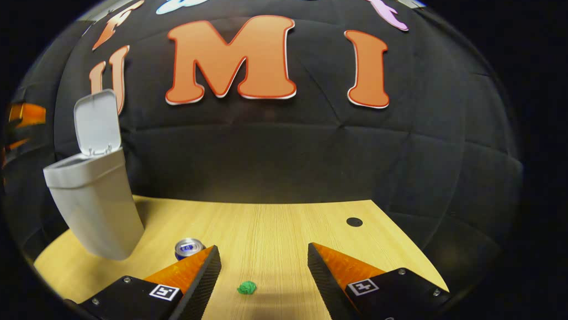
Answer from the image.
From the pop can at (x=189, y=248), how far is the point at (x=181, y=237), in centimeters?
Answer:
~19.2 centimeters.
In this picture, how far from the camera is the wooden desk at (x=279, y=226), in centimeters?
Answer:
~45.8 centimeters.
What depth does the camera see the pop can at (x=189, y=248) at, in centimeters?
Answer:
~21.9 centimeters.
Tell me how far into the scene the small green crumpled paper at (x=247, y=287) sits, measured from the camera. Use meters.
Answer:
~0.233 meters.
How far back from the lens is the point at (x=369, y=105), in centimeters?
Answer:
~46.7 centimeters.
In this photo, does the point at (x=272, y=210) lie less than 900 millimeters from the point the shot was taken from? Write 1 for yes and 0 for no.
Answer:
1
